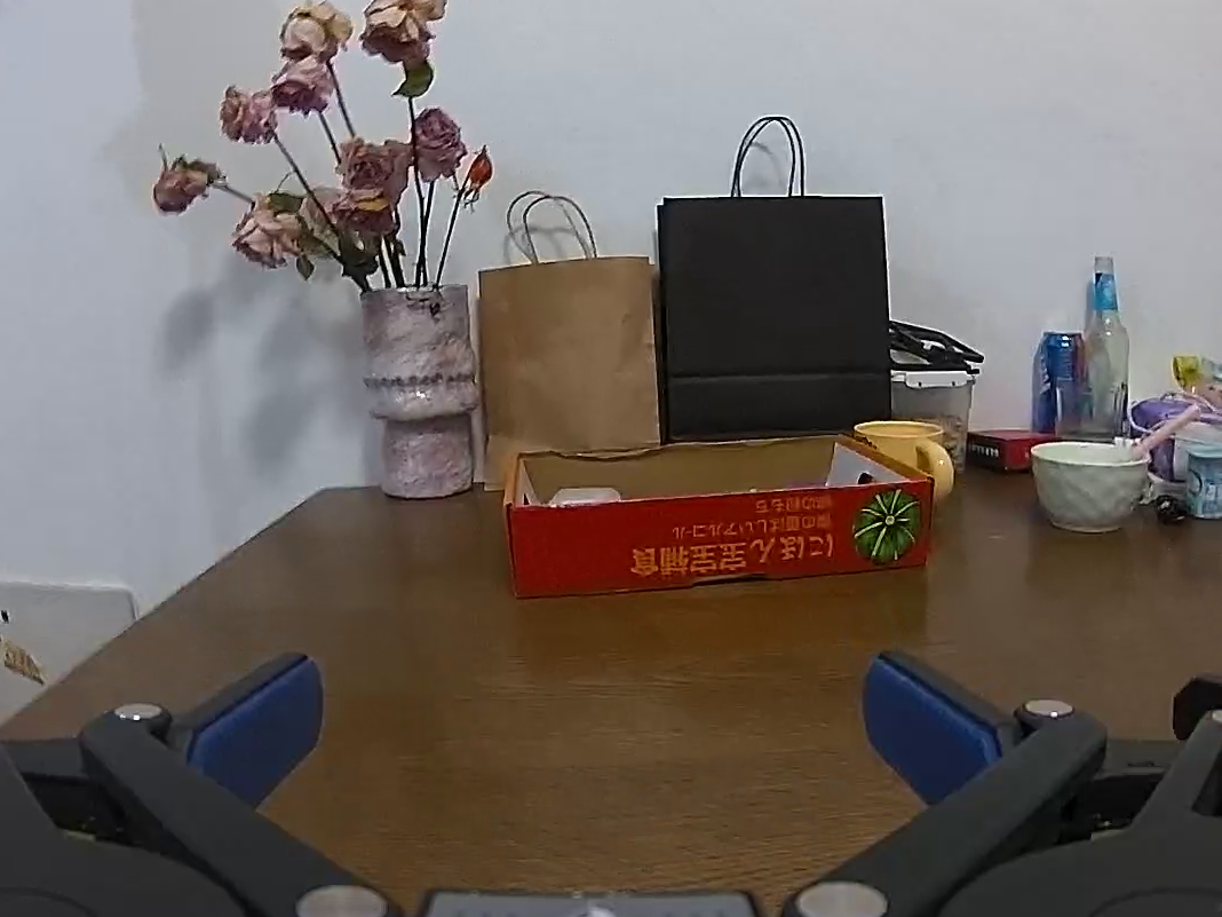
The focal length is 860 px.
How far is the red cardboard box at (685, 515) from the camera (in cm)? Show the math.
True span ≈ 32.6 cm
Opposite edges: (507, 526), (932, 500)
Apparent span = sqrt((932 - 507)^2 + (526 - 500)^2) = 426 px
Distance = focal length * true span / apparent span = 860 * 32.6 / 426 = 65.8 cm
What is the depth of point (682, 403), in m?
0.941
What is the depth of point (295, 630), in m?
0.572
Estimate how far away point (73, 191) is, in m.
1.025
